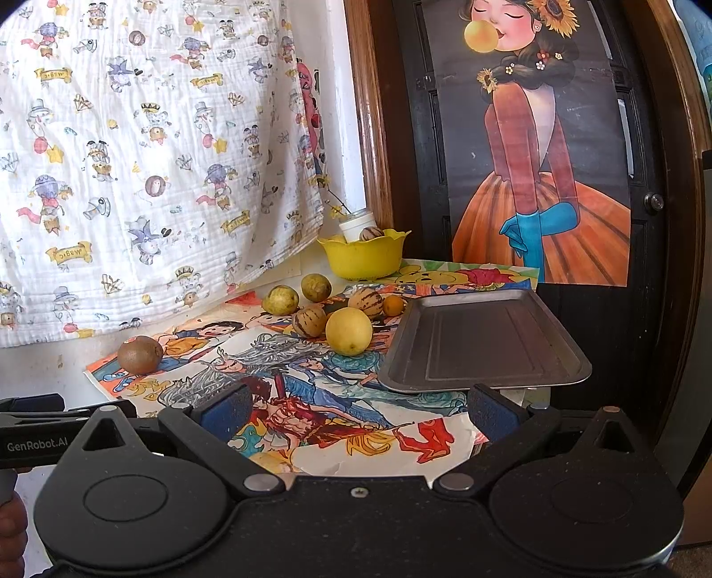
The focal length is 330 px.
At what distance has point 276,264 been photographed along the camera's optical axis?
0.670 meters

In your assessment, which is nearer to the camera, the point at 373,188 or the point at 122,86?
the point at 122,86

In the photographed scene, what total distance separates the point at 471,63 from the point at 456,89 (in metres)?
0.109

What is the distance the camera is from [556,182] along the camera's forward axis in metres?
0.808

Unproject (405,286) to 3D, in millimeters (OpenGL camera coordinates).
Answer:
(87, 36, -620)

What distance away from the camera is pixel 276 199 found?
0.667 m

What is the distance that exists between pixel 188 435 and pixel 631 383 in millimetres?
1270

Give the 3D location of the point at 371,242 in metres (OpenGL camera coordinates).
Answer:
(0.026, 0.133, -0.686)

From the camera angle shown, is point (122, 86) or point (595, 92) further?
point (595, 92)

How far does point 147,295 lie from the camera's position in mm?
425

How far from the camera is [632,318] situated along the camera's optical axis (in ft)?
2.612

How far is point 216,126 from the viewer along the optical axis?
0.489 metres

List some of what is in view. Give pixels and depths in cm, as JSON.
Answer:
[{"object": "painted poster", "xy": [534, 156], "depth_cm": 81.6}, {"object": "brown kiwi", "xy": [140, 354], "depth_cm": 34.2}, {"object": "big yellow lemon", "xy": [348, 331], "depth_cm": 36.9}, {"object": "yellow bowl", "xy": [363, 260], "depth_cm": 71.2}, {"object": "grey metal tray", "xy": [486, 339], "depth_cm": 37.6}]

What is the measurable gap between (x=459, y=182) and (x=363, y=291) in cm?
65.9

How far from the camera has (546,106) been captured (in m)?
0.742

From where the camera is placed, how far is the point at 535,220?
876 millimetres

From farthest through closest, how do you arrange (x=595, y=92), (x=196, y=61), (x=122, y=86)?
(x=595, y=92) → (x=196, y=61) → (x=122, y=86)

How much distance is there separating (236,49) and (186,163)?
29.5 centimetres
